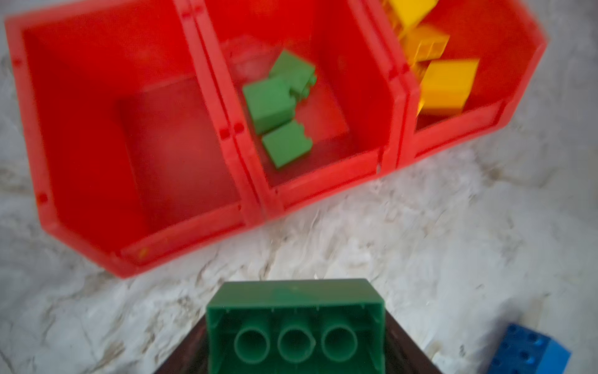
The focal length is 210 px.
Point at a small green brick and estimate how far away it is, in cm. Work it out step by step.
Position in the image: (287, 144)
Edges: (268, 153), (304, 134)
Apparent span = sqrt((304 - 268)^2 + (153 - 134)^2) = 41 px
Actual span ≈ 3.8 cm
Distance = focal length * actual span / apparent span = 210 * 3.8 / 41 = 19.5 cm
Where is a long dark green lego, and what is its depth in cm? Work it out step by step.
Position in the image: (283, 326)
Edges: (207, 326), (384, 326)
Apparent span = 384 - 207 = 177 px
Actual span ≈ 5.7 cm
Distance = focal length * actual span / apparent span = 210 * 5.7 / 177 = 6.8 cm
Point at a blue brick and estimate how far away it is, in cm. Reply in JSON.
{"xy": [528, 353], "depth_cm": 17.3}
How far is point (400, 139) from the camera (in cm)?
16.8
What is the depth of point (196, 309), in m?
0.190
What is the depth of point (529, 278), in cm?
20.8
